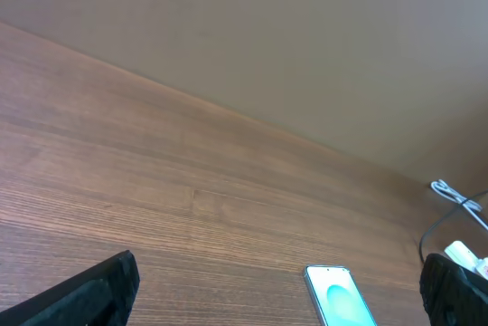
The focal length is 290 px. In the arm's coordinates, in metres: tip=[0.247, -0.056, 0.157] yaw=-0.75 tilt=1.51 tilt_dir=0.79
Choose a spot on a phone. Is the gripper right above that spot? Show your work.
Phone: at (342, 311)
Where the gripper would land: below the picture
Error right in the picture: about 0.163 m
Error up in the picture: about 0.134 m
Picture right, in the arm's axes = (cos(yaw), sin(yaw)) = (cos(-0.75), sin(-0.75)) = (0.732, -0.682)
Picture up, in the arm's axes = (-sin(yaw), cos(yaw)) = (0.682, 0.732)
Move = error right * picture right + error up * picture up = 0.163 * (0.732, -0.682) + 0.134 * (0.682, 0.732) = (0.211, -0.013) m
New position = tip + move = (0.247, -0.056) + (0.211, -0.013) = (0.458, -0.069) m
Length of the move = sqrt(0.211^2 + (-0.013)^2) = 0.211 m
Lined up (within 0.02 m)? 0.211 >= 0.02, so no
